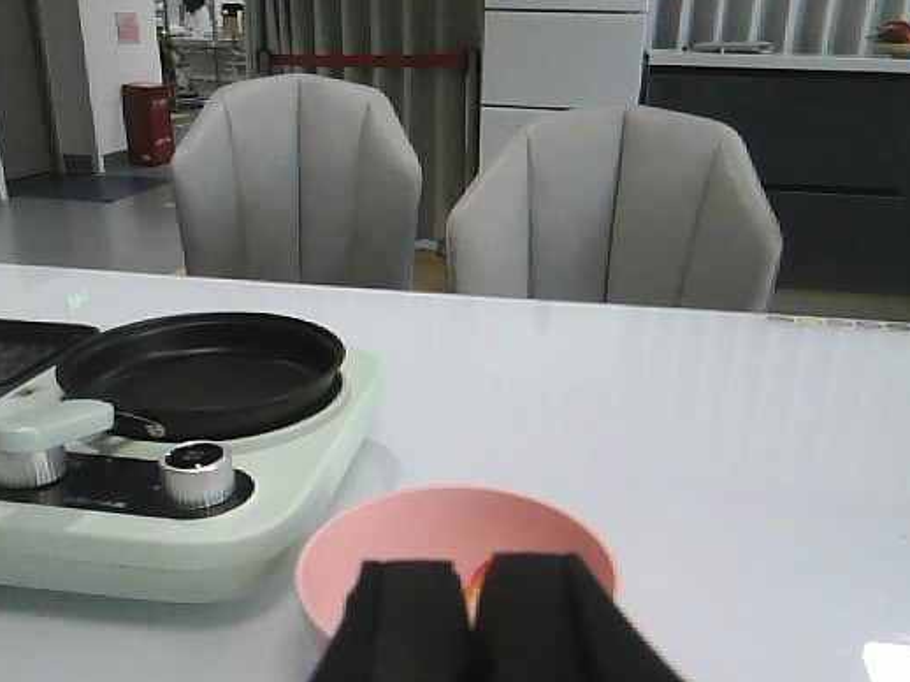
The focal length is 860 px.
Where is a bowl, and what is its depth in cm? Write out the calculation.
Location: (462, 524)
Edges: (296, 574), (591, 530)
Size in the image = sqrt((591 - 296)^2 + (574 - 530)^2) = 298 px
Physical size ≈ 13.4 cm
Distance from the camera = focal length * physical size / size in the image = 860 * 13.4 / 298 = 38.7 cm
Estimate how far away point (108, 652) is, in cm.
39.1
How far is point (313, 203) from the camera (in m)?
1.802
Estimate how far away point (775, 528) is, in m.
0.506
